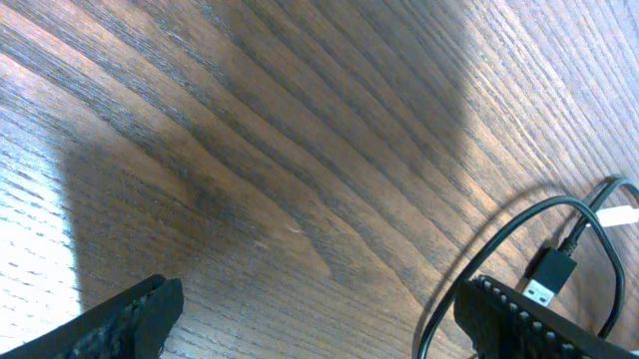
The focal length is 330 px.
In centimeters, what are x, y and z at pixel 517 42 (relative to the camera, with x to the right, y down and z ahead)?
(9.0, -6.3, 14.8)

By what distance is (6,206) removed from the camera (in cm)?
8.7

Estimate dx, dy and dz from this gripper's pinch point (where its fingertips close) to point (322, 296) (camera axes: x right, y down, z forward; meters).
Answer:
(0.001, 0.013, 0.034)

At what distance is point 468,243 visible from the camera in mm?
155

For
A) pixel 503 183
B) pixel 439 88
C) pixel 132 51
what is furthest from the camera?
pixel 503 183

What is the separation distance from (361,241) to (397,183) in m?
0.03

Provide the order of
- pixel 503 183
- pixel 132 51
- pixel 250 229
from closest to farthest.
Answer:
pixel 132 51 → pixel 250 229 → pixel 503 183

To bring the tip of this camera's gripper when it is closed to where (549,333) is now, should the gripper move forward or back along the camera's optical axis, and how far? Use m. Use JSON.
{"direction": "back", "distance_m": 0.031}

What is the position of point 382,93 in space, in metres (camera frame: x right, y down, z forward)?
(0.023, -0.033, 0.126)

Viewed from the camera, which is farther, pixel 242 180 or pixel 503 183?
pixel 503 183

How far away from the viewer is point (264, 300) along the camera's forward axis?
4.72 inches

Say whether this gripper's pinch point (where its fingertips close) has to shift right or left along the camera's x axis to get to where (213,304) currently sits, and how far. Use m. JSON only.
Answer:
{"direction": "left", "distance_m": 0.037}

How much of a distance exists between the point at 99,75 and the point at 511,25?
16.3 centimetres

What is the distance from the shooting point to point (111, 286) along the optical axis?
10.0 cm

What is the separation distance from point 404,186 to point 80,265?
116mm

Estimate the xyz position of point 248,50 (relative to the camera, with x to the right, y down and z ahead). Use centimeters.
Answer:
(-2.4, -4.2, 10.5)

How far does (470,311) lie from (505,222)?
89 millimetres

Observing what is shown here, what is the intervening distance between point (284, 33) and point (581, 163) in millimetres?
178

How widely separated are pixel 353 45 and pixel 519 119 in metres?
0.09

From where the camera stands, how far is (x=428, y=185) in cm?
14.1

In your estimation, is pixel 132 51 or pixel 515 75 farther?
pixel 515 75

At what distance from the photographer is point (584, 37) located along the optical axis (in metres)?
0.17

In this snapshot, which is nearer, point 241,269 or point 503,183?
point 241,269

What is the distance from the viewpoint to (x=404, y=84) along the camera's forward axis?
0.13 meters

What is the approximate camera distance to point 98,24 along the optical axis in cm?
8.9

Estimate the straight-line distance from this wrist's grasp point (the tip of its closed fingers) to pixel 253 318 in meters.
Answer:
0.04

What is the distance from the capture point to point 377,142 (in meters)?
0.13
